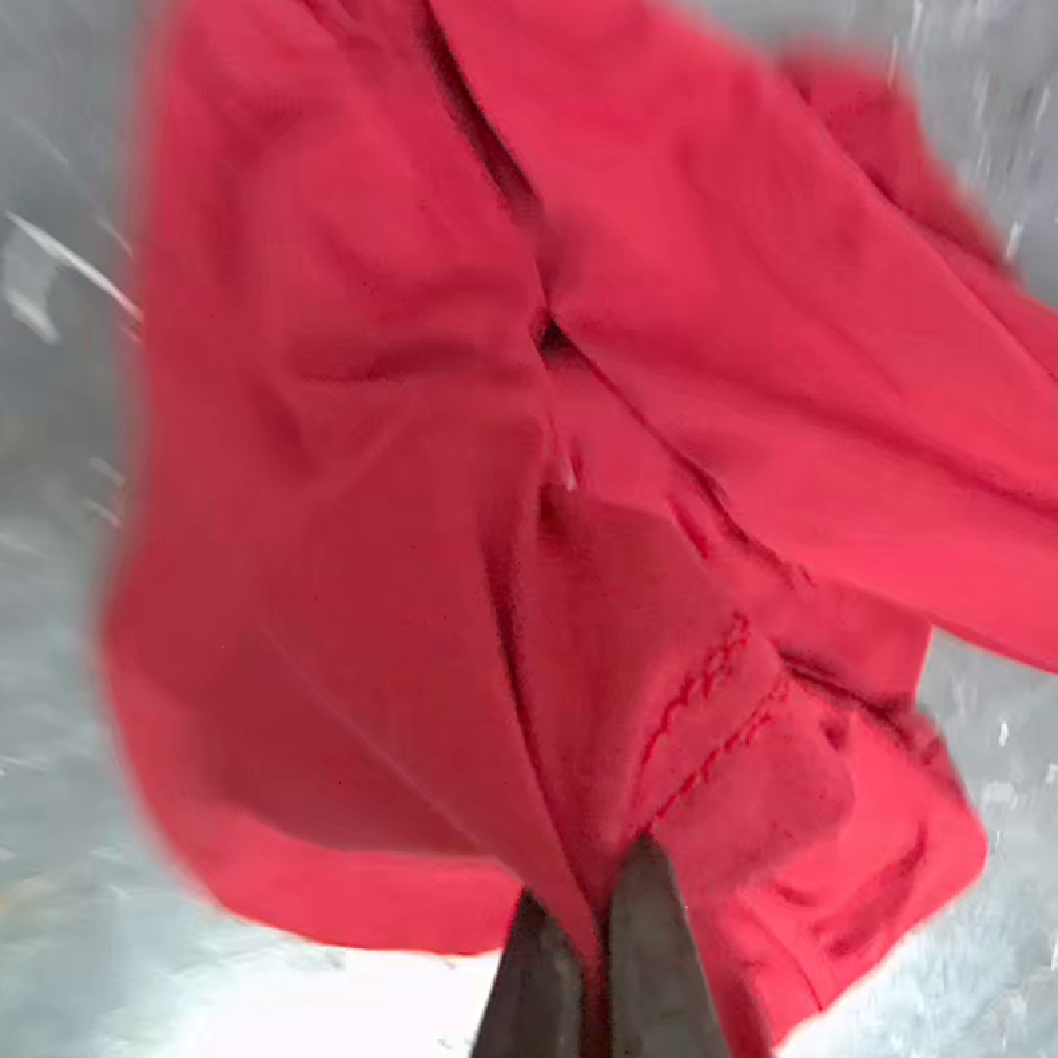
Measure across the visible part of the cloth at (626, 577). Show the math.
Actual size ~ 27.6 cm
Opposite edges: (327, 940), (951, 186)
Size in the image = sqrt((951 - 327)**2 + (940 - 186)**2) = 979 px
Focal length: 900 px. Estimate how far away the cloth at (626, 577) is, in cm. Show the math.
Distance = focal length * actual size / size in the image = 900 * 27.6 / 979 = 25.4 cm
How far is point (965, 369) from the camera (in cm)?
22.9
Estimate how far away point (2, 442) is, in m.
0.230
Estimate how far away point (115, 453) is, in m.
0.236
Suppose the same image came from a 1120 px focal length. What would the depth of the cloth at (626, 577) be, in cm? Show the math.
Distance = focal length * actual size / size in the image = 1120 * 27.6 / 979 = 31.6 cm
